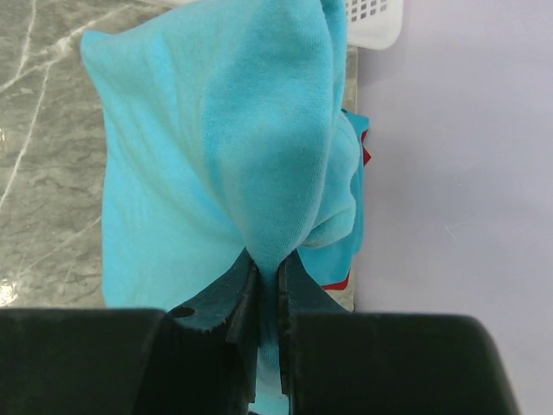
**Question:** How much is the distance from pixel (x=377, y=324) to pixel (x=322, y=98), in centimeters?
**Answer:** Around 9.0 cm.

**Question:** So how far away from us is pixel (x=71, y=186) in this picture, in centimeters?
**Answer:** Around 33.8 cm.

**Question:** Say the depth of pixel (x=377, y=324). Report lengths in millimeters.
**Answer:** Around 33 mm.

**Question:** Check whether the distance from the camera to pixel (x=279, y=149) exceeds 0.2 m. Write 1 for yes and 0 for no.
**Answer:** 0

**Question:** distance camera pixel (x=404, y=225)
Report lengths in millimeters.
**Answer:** Around 487 mm.

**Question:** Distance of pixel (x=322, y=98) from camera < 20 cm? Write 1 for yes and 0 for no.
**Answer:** 1

